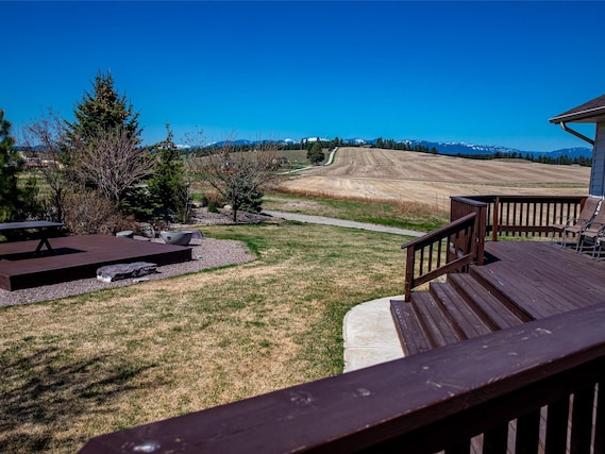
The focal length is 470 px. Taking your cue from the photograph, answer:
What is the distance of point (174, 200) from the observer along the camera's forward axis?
66.7 feet

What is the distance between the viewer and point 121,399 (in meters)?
4.44

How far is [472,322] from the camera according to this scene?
5392mm

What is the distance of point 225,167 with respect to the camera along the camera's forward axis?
21042mm

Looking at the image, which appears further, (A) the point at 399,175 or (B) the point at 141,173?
(A) the point at 399,175

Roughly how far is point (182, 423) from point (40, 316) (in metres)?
7.32

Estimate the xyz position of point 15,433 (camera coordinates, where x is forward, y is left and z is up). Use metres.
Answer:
(3.79, 2.35, -1.69)

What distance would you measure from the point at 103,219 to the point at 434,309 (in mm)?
11638

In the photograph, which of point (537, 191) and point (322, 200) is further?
point (537, 191)

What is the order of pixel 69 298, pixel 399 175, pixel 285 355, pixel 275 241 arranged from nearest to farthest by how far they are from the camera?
pixel 285 355
pixel 69 298
pixel 275 241
pixel 399 175

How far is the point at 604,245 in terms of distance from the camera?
844cm

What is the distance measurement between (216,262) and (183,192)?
32.4 feet

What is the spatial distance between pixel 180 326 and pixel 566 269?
5.52m

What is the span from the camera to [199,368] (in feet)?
17.1

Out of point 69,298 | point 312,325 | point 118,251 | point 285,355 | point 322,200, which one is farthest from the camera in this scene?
point 322,200

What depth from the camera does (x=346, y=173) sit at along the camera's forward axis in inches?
2519

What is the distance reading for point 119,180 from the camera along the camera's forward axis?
16152mm

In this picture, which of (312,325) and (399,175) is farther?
(399,175)

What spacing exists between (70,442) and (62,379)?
1.32 meters

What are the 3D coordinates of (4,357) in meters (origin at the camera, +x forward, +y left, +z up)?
(5.35, 3.43, -1.51)

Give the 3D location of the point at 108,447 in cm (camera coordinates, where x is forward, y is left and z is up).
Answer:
(67, 28, -32)

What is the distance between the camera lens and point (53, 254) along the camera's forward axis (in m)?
10.2

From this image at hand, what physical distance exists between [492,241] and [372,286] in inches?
99.3
